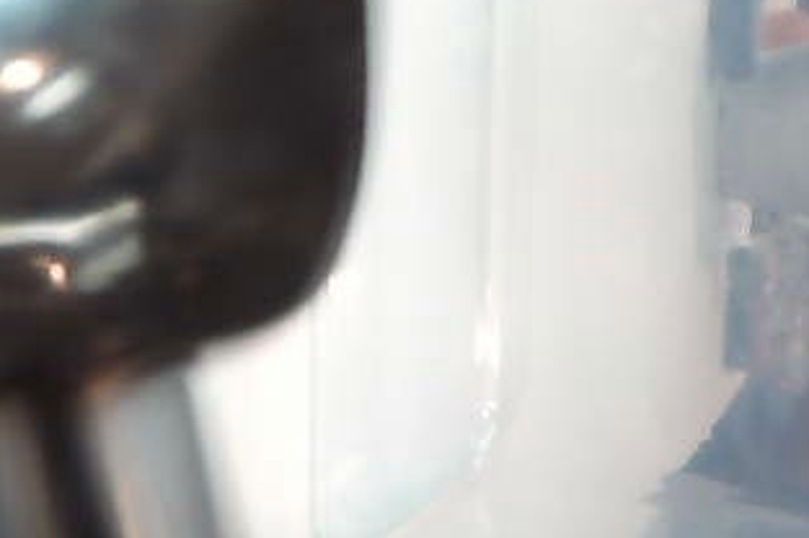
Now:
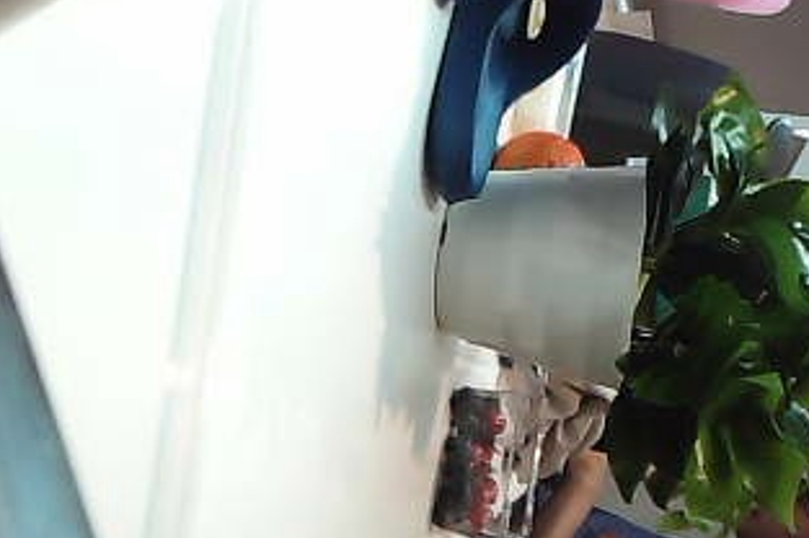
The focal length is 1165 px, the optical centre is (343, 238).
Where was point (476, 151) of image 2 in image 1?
[750, 37]
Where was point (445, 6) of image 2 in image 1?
out of view
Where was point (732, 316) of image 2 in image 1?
out of view
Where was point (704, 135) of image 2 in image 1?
out of view
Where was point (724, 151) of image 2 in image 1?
out of view
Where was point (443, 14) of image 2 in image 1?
out of view
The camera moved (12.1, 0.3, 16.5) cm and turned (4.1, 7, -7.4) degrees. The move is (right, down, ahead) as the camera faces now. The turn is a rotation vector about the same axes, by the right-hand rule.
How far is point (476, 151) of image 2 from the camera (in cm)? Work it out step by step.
Match in image 1: (750, 37)
Lens distortion: small
With the camera's turn undone = (750, 37) rotated by (-4.1, -7, 7.4) degrees = (610, 170)
Parallax in x = 610 - 476 = 134 px
Pixels from centre = 610 - 343 = 267 px
Depth = (focal length · move right - pixels from centre · move ahead) / parallax = (1165 · 12.1 - 267 · 16.5) / 134 = (14096.5 - 4405.5) / 134 = 9691 / 134 = 72.3 cm
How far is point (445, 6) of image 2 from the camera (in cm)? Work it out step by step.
Match in image 1: out of view, so can't triangulate
Estimated depth ≈ 70.7 cm
